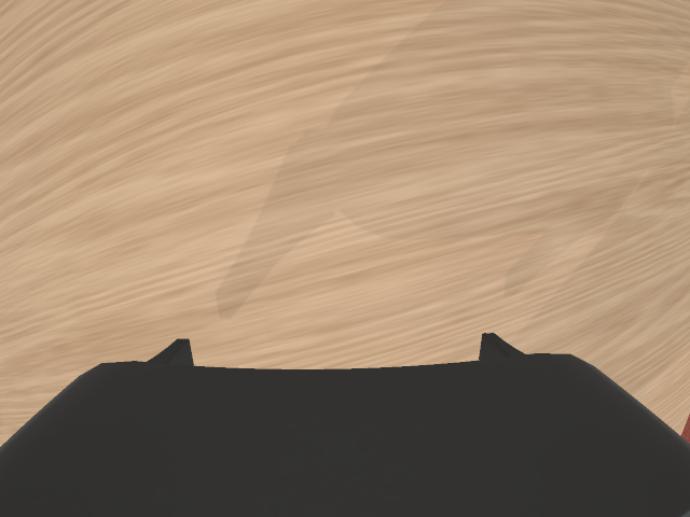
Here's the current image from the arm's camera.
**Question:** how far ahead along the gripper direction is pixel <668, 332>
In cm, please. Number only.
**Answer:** 2.7

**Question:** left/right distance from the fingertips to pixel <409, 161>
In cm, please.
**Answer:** 2.4 right

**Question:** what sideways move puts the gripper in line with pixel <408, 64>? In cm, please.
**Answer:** 2.4 right

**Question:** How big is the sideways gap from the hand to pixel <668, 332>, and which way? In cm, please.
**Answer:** 19.4 right

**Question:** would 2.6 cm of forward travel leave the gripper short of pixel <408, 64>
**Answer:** no

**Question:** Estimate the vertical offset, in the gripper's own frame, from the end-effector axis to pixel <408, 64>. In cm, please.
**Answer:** 9.1 up

